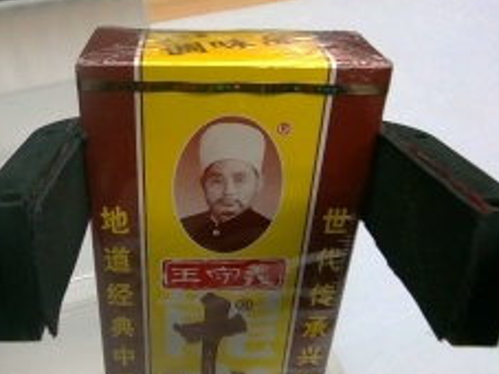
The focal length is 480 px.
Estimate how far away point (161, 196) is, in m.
0.092
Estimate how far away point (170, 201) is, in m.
0.092
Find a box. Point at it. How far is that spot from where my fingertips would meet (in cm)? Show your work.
Where the fingertips would meet: pixel (221, 157), depth ≈ 11.4 cm
Box: pixel (229, 117), depth ≈ 8.5 cm
Ahead = object depth - fingertip depth = 8.5 - 11.4 = -2.9 cm
Right of the fingertips ≈ -0.1 cm
Down from the fingertips ≈ -0.9 cm
Distance = sqrt(ahead^2 + right^2 + down^2) = sqrt((-2.9)^2 + (-0.1)^2 + (-0.9)^2) = 3.0 cm
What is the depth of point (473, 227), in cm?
6.6
